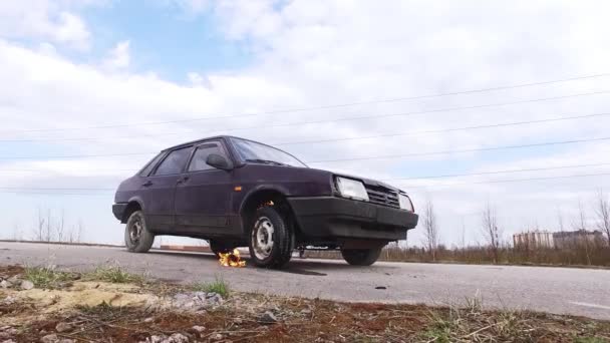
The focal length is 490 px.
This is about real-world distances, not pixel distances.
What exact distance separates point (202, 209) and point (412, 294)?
10.5 ft

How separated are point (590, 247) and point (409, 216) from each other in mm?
14437

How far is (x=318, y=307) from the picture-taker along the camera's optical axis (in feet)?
10.00

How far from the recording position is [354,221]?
5055 millimetres

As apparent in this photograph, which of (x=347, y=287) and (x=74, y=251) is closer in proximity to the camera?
(x=347, y=287)

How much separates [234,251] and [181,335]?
4.59m

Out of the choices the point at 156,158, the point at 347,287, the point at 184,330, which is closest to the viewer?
the point at 184,330

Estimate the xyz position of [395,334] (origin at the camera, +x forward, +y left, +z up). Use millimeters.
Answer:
(2396, -446, -802)

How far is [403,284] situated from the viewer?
171 inches

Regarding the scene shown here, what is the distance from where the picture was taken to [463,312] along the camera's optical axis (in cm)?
269

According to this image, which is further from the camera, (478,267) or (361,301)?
(478,267)

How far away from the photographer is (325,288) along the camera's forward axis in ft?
13.0

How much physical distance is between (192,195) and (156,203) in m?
0.87

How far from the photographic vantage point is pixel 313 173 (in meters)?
5.02

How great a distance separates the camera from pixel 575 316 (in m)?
2.85

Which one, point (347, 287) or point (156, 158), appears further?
point (156, 158)

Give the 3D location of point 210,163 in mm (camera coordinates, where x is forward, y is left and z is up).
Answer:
(5738, 1116, 89)

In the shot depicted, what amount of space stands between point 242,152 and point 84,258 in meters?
2.38

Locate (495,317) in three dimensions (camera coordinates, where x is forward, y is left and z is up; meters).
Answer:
(2.56, -1.00, -0.77)

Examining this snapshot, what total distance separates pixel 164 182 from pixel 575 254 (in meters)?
15.4

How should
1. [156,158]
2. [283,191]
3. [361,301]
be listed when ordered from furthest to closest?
[156,158]
[283,191]
[361,301]

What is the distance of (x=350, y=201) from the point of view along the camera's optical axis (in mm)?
4945

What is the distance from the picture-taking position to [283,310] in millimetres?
2904
